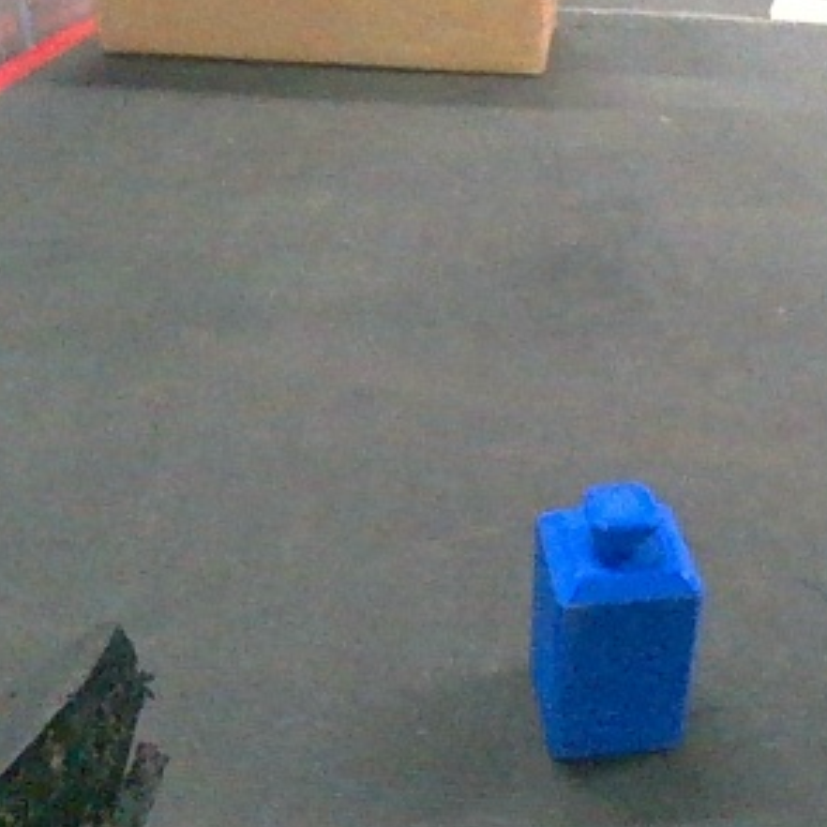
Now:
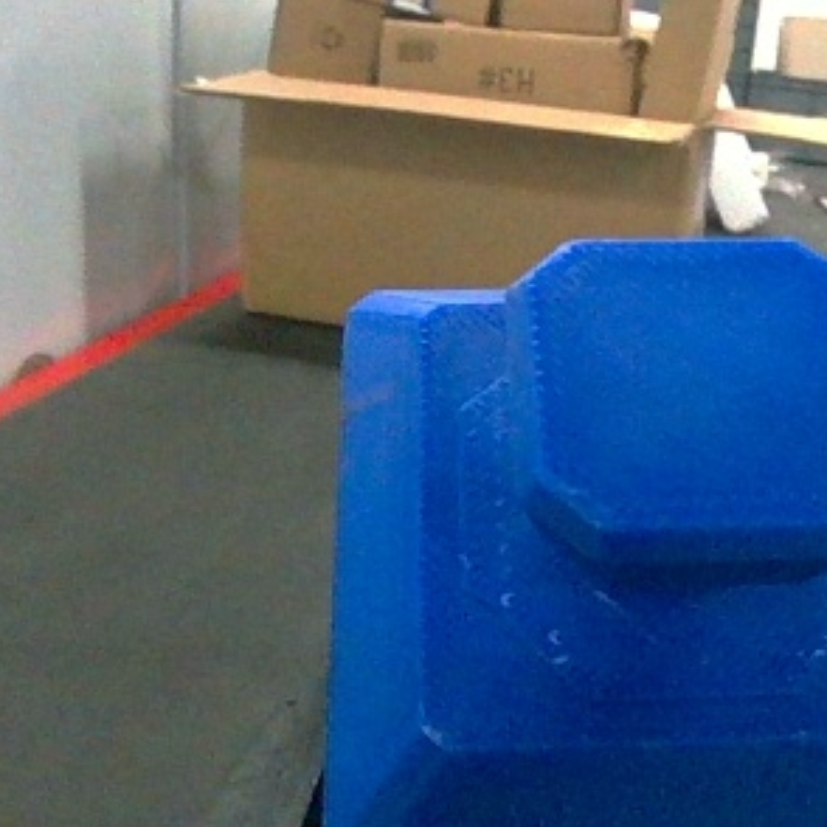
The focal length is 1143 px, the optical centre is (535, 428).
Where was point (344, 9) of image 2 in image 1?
out of view
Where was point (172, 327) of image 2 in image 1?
[30, 72]
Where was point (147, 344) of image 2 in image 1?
[10, 88]
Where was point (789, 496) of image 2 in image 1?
moved
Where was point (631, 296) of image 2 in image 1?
moved
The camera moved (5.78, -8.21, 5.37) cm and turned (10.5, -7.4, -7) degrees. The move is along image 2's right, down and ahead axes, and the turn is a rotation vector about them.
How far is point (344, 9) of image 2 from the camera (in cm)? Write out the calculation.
Match in image 1: out of view, so can't triangulate
Depth ≈ 112.3 cm
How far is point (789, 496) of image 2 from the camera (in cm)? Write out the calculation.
Match in image 1: it moved, so can't triangulate
Depth ≈ 6.9 cm
